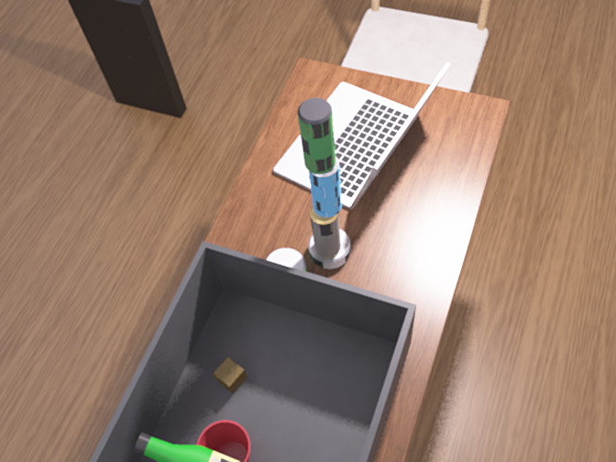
<question>What's the straight distance from the surface at x=94, y=439 over to the block @ x=230, y=375 (feet)?</question>
<answer>4ft</answer>
<question>What's the distance to the can @ x=326, y=192 from the camera position (feet)?</question>
<answer>4ft</answer>
<question>How far would I have to move to get from the can @ x=326, y=192 to the surface at x=564, y=159 in a straight line (feet)?</question>
<answer>6ft</answer>
<question>what is distance of the laptop @ x=357, y=138 to the camera
Answer in feet.</question>
<answer>5ft</answer>
